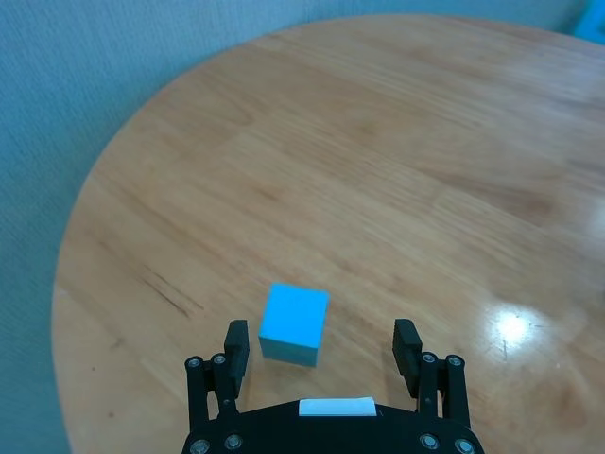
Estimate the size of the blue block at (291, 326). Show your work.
Actual size ≈ 4.0 cm
Opposite edges: (285, 362), (299, 287)
Apparent size = sqrt((299 - 285)^2 + (362 - 287)^2) = 76 px
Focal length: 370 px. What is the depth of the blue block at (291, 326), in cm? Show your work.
Distance from the camera = focal length * actual size / apparent size = 370 * 4.0 / 76 = 19.5 cm
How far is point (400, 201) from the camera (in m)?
0.270
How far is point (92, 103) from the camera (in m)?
0.355
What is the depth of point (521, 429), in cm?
17.9
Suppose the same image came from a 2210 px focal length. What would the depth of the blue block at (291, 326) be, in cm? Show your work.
Distance from the camera = focal length * actual size / apparent size = 2210 * 4.0 / 76 = 116.3 cm
